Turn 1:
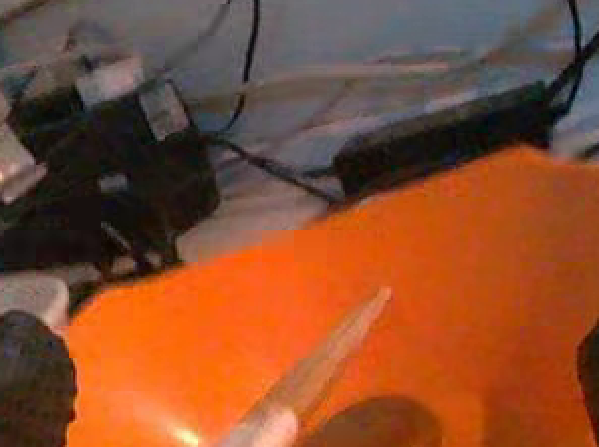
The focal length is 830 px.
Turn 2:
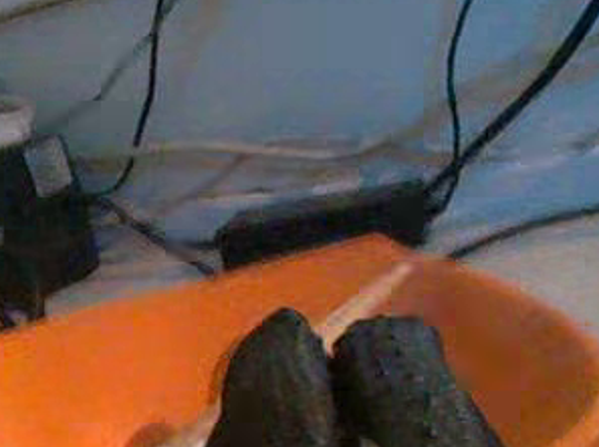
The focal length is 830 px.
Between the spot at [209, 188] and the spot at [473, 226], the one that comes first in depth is the spot at [473, 226].
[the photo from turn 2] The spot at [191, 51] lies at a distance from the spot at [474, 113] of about 195mm.
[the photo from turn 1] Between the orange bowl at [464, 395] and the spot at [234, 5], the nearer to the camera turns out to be the orange bowl at [464, 395].
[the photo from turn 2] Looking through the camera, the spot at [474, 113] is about 490mm away.
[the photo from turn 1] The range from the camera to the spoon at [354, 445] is 225mm.
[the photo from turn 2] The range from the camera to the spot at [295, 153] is 543mm.
